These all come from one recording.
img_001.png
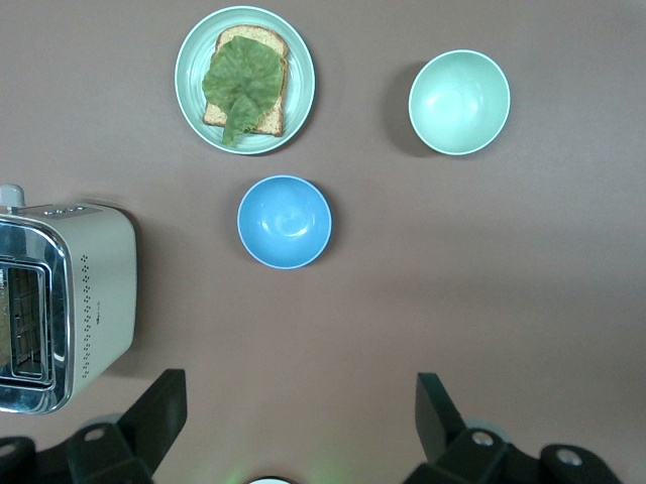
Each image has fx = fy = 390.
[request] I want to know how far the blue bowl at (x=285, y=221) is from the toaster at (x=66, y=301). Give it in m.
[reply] 0.301
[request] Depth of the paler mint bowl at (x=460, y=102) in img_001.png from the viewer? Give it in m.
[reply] 0.561
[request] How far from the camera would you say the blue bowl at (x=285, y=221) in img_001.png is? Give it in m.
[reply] 0.600
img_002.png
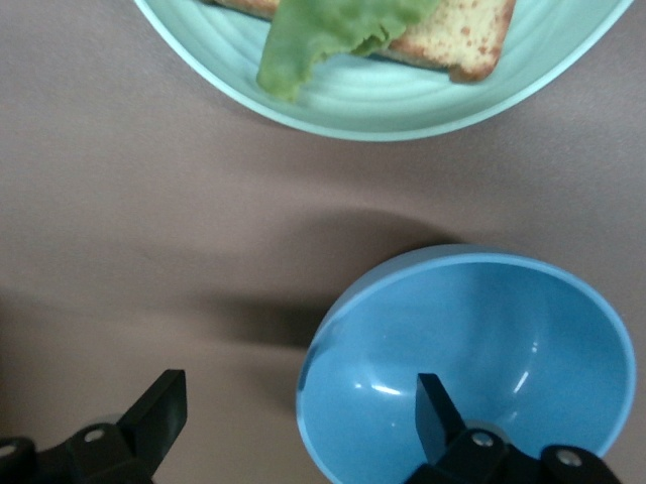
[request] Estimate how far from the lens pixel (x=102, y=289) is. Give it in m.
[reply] 0.203
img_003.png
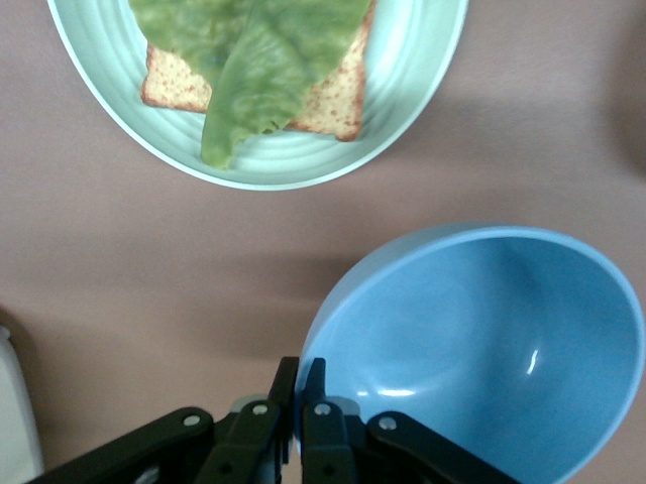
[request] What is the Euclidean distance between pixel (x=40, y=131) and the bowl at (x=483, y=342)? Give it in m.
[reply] 0.274
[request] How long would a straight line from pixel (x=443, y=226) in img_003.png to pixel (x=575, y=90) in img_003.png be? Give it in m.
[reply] 0.157
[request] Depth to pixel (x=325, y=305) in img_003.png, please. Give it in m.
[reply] 0.143
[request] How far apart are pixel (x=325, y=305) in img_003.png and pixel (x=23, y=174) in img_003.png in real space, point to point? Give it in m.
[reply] 0.219
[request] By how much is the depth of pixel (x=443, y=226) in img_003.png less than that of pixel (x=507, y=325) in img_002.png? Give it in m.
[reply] 0.054
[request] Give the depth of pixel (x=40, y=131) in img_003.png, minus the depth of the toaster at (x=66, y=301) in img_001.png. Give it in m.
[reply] -0.228
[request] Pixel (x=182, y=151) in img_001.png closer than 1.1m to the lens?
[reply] Yep.
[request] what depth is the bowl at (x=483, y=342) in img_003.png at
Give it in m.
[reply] 0.188
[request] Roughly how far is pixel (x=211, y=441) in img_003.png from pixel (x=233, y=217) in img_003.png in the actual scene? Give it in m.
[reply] 0.162
